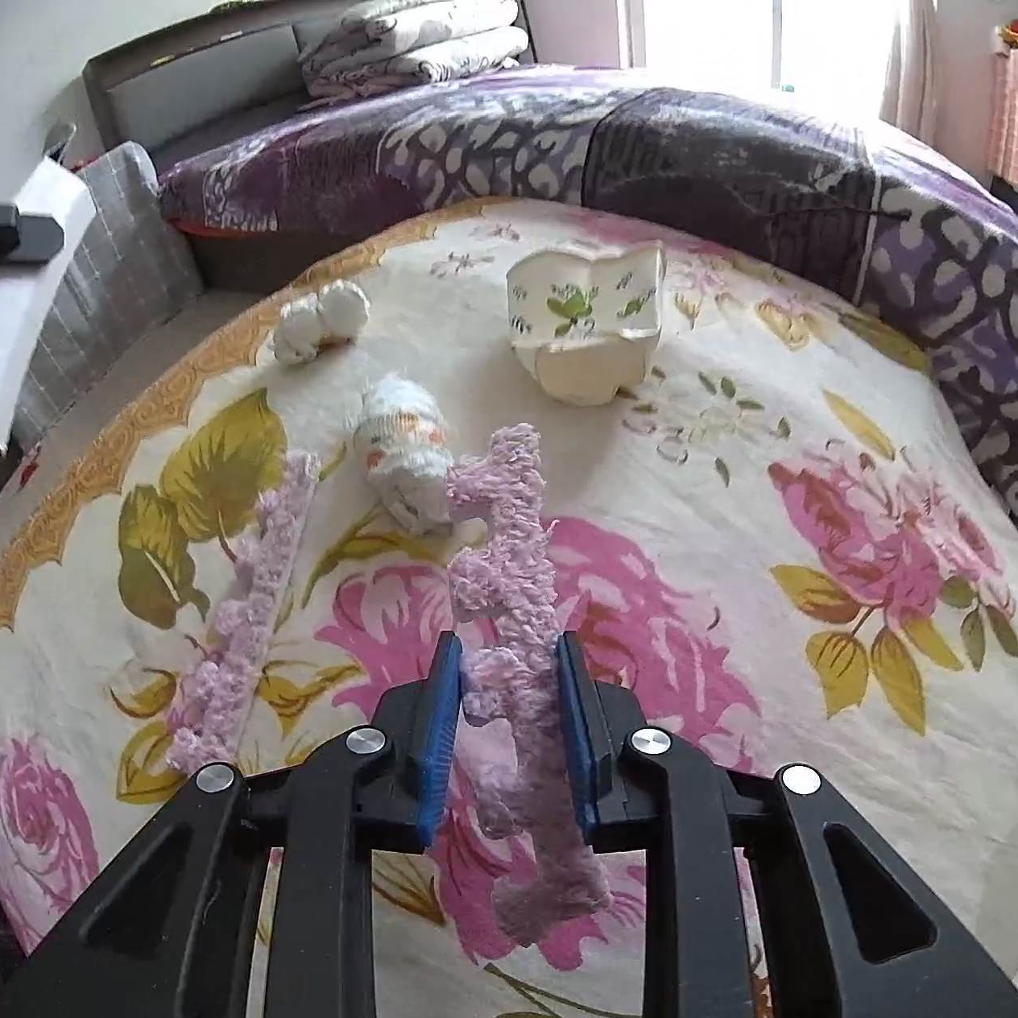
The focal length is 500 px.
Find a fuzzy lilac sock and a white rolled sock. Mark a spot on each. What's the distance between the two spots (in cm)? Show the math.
Fuzzy lilac sock: at (512, 613), depth ≈ 12.1 cm
White rolled sock: at (407, 460), depth ≈ 18.5 cm
Difference across the image ≈ 6.1 cm
Depth difference = 18.5 − 12.1 = 6.4 cm
Total distance = √(difference across the image² + depth difference²) = √(6.1² + 6.4²) = 8.8 cm
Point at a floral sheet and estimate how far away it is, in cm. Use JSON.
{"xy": [794, 685], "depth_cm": 14.4}
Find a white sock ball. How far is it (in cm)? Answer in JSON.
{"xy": [331, 315], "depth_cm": 26.2}
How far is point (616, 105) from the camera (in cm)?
36.1
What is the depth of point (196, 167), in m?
0.732
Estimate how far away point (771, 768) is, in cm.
13.0
